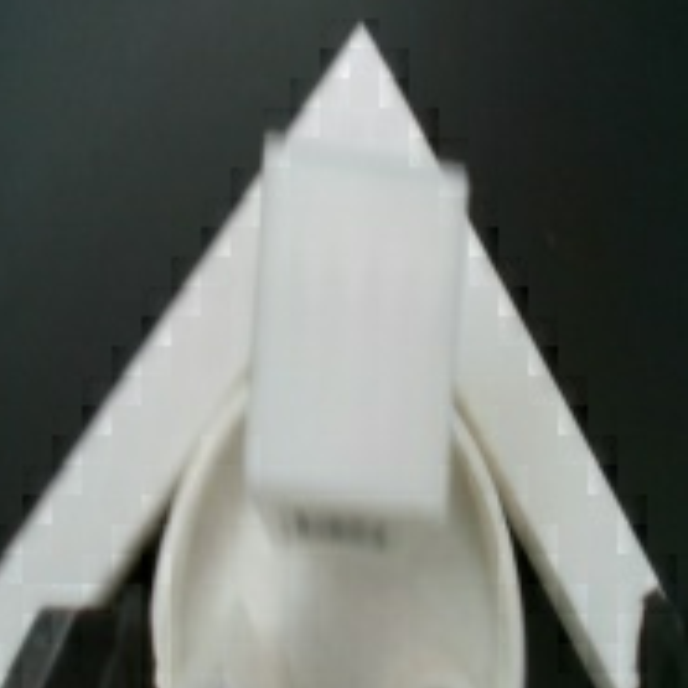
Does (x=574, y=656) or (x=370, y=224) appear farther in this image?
(x=574, y=656)

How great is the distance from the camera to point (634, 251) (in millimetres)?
189

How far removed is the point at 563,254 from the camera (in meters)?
0.189

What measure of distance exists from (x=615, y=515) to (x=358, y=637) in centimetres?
7.5

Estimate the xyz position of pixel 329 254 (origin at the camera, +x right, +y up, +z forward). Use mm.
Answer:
(-3, 9, 101)

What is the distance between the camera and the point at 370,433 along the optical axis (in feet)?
0.324

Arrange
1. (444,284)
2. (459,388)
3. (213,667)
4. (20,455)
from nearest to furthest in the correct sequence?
1. (444,284)
2. (213,667)
3. (459,388)
4. (20,455)

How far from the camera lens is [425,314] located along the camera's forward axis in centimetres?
10.0

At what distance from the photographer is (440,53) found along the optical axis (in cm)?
19.0

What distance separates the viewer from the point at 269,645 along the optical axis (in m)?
0.177

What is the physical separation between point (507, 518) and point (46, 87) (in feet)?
0.535

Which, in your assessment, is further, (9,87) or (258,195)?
(9,87)

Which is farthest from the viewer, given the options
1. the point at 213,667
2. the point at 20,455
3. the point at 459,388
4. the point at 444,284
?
the point at 20,455

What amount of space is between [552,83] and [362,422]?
0.125 m

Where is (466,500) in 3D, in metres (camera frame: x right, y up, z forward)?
(0.035, -0.025, 0.168)

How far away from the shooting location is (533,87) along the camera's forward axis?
190 millimetres

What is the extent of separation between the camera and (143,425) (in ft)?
0.516

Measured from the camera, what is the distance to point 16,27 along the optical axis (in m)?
0.189

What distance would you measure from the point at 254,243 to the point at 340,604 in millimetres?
66

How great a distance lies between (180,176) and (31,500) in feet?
0.240

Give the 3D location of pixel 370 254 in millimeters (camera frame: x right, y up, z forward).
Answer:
(4, 9, 101)

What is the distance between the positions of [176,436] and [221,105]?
0.065 metres

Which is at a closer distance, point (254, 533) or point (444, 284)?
point (444, 284)
